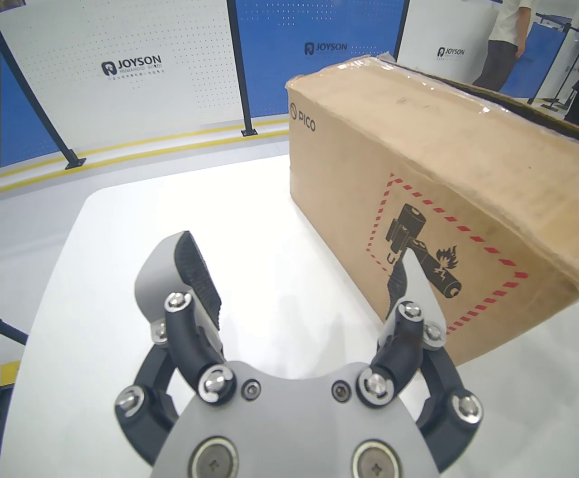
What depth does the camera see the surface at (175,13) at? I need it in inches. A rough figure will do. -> approx. 52 inches
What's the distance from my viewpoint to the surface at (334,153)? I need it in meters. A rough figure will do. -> approx. 0.21 meters
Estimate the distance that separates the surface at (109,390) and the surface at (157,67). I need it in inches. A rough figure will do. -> approx. 82 inches
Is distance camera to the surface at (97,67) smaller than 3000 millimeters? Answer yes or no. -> yes
